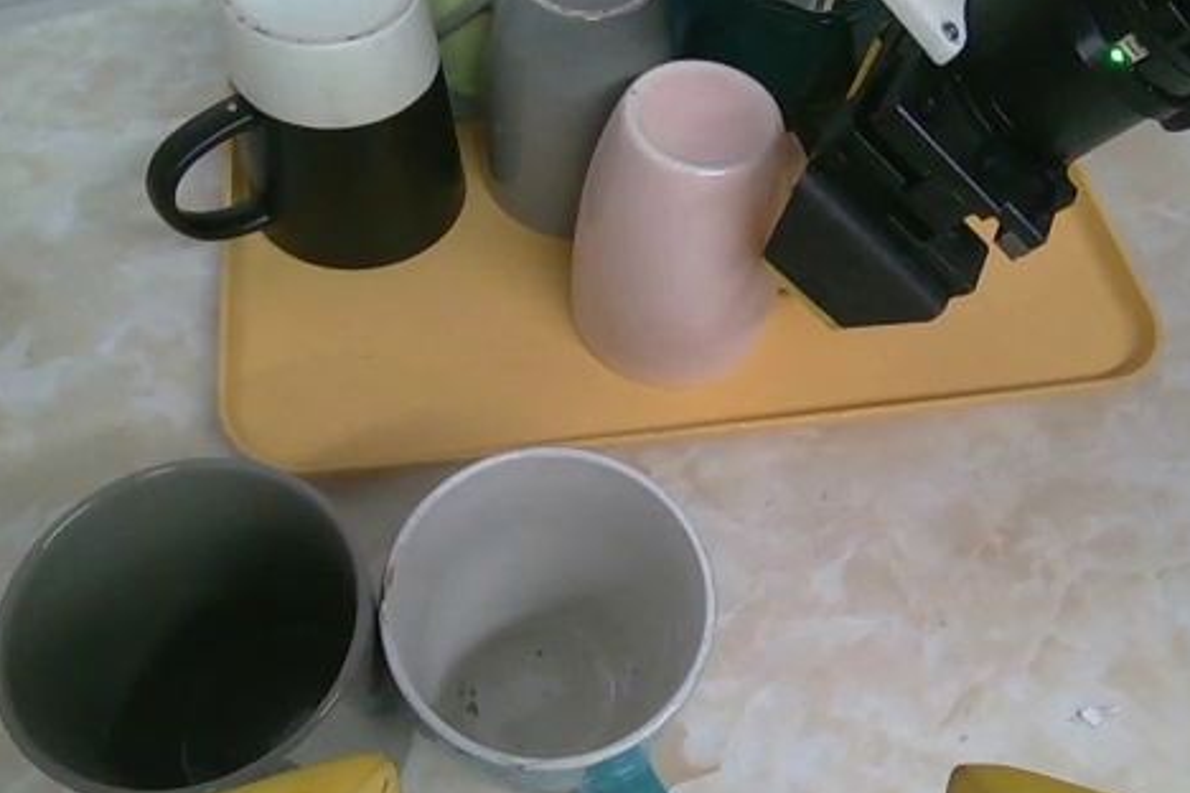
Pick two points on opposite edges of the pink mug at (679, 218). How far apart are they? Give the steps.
Actual size ≈ 12.0 cm
Opposite edges: (660, 385), (697, 61)
Size in pixels = √((697 − 660)² + (385 − 61)²) = 326 px
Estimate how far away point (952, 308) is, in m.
0.429
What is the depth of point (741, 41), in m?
0.365
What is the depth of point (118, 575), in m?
0.244
